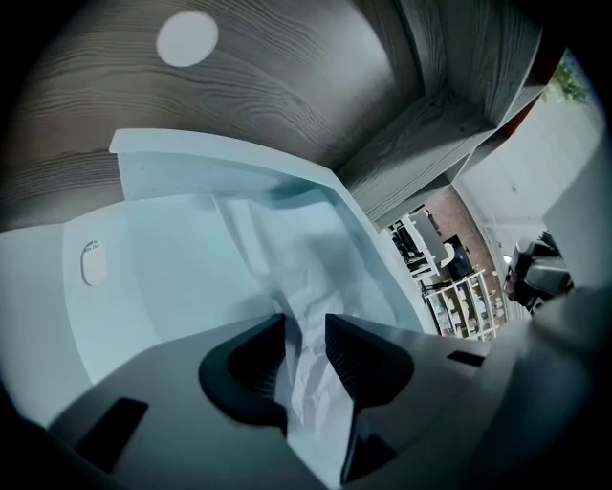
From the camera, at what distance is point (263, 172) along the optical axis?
101 millimetres

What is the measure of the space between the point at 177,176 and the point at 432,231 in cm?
268.6

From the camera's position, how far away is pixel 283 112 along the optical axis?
135 mm

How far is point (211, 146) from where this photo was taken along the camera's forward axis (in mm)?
68

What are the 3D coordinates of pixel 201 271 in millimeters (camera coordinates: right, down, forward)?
(-73, 18, 89)

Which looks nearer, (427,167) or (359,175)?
(427,167)

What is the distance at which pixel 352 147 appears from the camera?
9.35 inches

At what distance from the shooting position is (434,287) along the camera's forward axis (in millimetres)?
3069

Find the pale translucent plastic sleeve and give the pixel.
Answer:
(308,299)

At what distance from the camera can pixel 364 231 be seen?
0.529 ft

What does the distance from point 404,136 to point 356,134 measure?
0.088m

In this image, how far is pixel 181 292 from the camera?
0.074 meters

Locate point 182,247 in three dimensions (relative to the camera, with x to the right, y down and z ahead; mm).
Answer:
(-88, 1, 85)

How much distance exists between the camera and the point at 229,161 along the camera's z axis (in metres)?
0.075

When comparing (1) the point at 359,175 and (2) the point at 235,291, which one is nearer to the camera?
(2) the point at 235,291

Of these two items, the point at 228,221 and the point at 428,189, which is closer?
the point at 228,221

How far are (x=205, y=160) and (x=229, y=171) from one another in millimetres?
23

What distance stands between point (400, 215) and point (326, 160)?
1.114 feet
